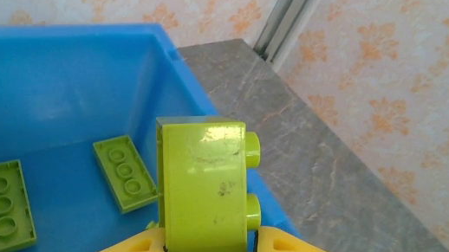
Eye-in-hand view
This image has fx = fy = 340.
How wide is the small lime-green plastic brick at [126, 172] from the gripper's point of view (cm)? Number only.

3.2

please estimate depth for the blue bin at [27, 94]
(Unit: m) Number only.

0.226

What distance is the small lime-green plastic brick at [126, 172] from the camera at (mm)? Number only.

275

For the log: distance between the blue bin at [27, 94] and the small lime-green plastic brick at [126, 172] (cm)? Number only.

9.4

